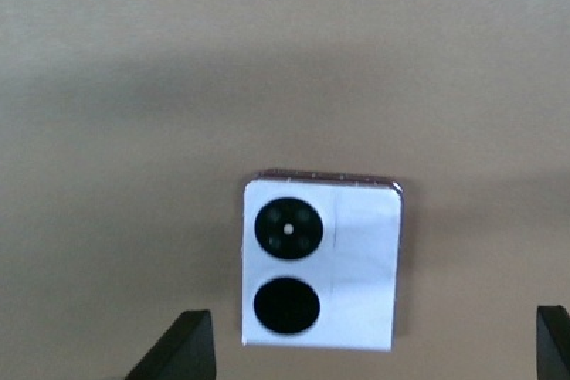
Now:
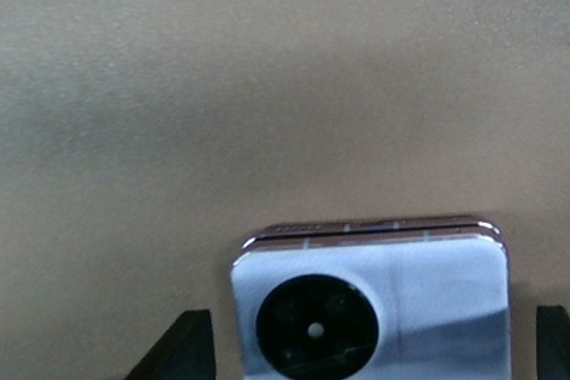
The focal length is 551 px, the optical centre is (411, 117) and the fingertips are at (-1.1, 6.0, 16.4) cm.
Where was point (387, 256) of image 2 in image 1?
[333, 192]
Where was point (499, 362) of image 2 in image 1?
[390, 261]
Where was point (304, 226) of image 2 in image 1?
[289, 171]
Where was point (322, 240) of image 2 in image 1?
[298, 179]
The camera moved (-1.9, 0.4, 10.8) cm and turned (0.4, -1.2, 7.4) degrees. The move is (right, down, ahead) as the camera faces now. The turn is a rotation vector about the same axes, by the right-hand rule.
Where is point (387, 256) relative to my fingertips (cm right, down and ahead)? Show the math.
Match in image 1: (333, 192)
Lens distortion: small
With the camera's turn undone = (333, 192) rotated by (-0.4, 1.2, -7.4) degrees = (355, 204)
Shift in y = 204 - 256 = -52 px
Pixels from centre = 204 - 117 = 87 px
Depth = (focal length * move down - pixels from centre * move ahead) / shift = (551 * 0.4 - 87 * 10.8) / (-52) = (220.4 - 939.6) / (-52) = -719.2 / (-52) = 13.8 cm
Right of the camera = (x - centre x) * depth / focal length = (387 - 411) * 13.8 / 551 = -0.6 cm
Down from the camera = (y - centre y) * depth / focal length = (256 - 117) * 13.8 / 551 = 3.5 cm
From the fingertips = (right, down, depth) - fingertips = (-0.6, 3.5, 13.8) - (-1.1, 6.0, 16.4) = (0.5, -2.5, -2.6) cm
Between the fingers? no
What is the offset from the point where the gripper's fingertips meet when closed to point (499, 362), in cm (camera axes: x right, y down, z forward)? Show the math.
Match in image 1: (390, 261)
Lens distortion: small
With the camera's turn undone = (390, 261) rotated by (-0.4, 1.2, -7.4) degrees = (420, 266)
Shift in y = 266 - 362 = -96 px
Pixels from centre = 266 - 117 = 149 px
Depth = (focal length * move down - pixels from centre * move ahead) / shift = (551 * 0.4 - 149 * 10.8) / (-96) = (220.4 - 1609.2) / (-96) = -1388.8 / (-96) = 14.5 cm
Right of the camera = (x - centre x) * depth / focal length = (499 - 411) * 14.5 / 551 = 2.3 cm
Down from the camera = (y - centre y) * depth / focal length = (362 - 117) * 14.5 / 551 = 6.4 cm
From the fingertips = (right, down, depth) - fingertips = (2.3, 6.4, 14.5) - (-1.1, 6.0, 16.4) = (3.4, 0.4, -1.9) cm
Between the fingers? maybe
